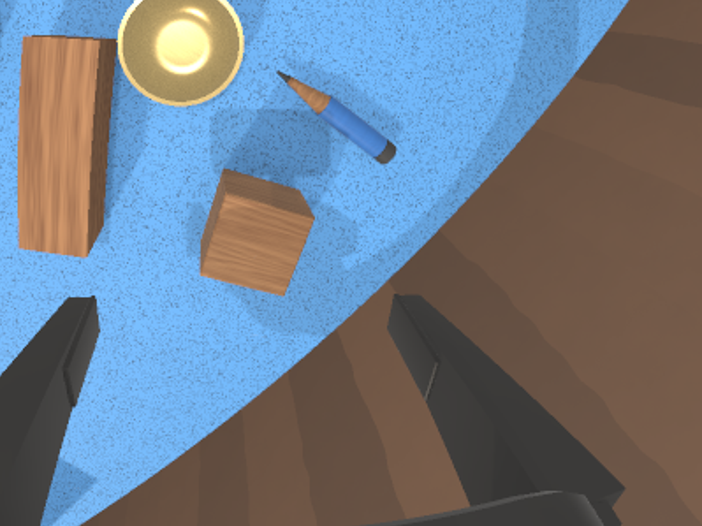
Prompt: How far away from the viewer does the bowl at pixel (180, 44) sit? Answer in cm.
Response: 29.1 cm

Prompt: Tell me the distance between the spot at pixel (236, 115) and the block at pixel (64, 141). Answer in cm.
Response: 12.2 cm

Prompt: Checking: how far is the marker at pixel (343, 120) from my camera right now? Answer in cm.
Response: 33.2 cm

